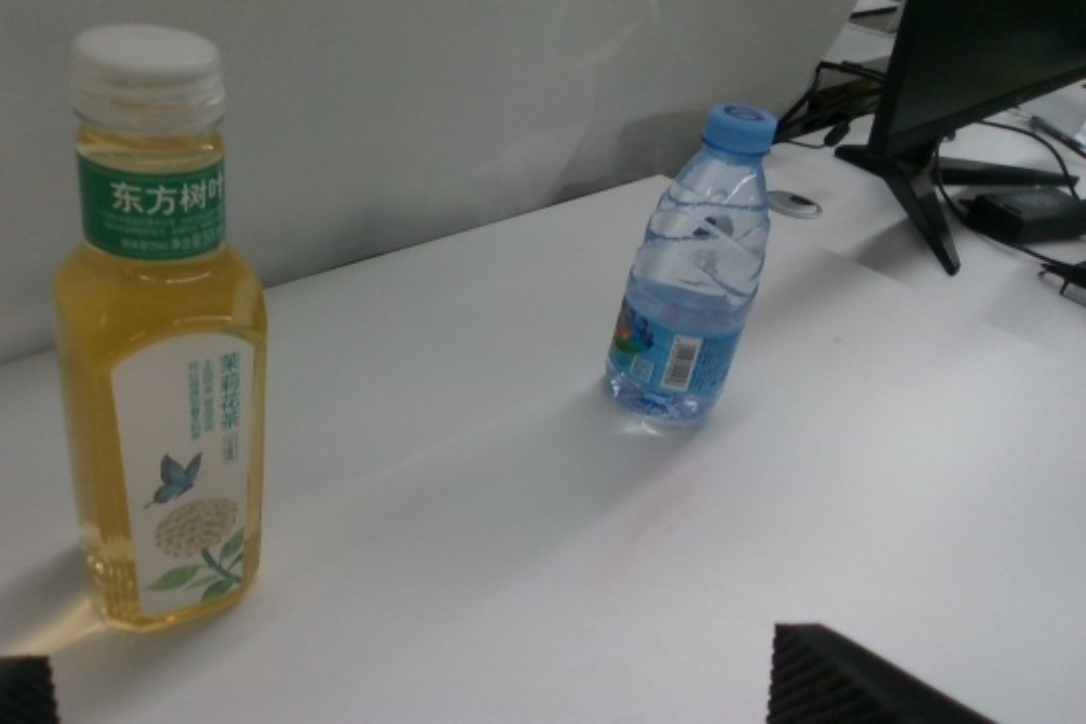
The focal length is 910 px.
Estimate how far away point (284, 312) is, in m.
0.525
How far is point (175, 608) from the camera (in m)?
0.334
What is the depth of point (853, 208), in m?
0.819
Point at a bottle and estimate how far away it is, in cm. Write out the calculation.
Location: (157, 294)
Opposite edges: (56, 330), (263, 322)
Apparent size = √((263 − 56)² + (330 − 322)²) = 207 px
True size ≈ 6.0 cm
Depth = focal length × true size / apparent size = 910 × 6.0 / 207 = 26.4 cm
